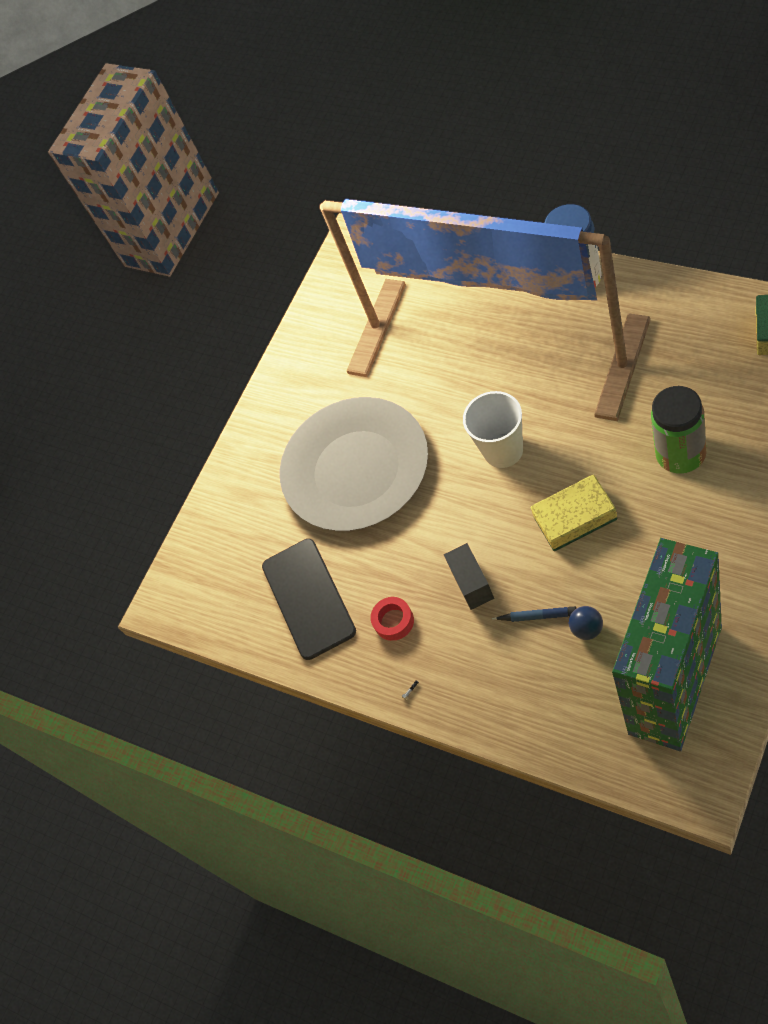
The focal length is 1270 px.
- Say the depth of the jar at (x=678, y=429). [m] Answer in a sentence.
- The jar at (x=678, y=429) sits 1.47 metres from the camera.
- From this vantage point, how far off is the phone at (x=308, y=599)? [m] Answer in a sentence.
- The range from the camera to the phone at (x=308, y=599) is 1.60 metres.
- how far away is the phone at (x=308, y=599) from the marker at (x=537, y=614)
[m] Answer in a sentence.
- Measured in 3D, the distance from the marker at (x=537, y=614) to the phone at (x=308, y=599) is 0.29 metres.
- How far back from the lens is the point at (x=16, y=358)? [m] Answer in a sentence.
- From the lens, the point at (x=16, y=358) is about 3.08 metres away.
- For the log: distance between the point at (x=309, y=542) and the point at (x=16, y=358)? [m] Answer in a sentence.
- The point at (x=16, y=358) lies at a distance from the point at (x=309, y=542) of about 1.70 metres.
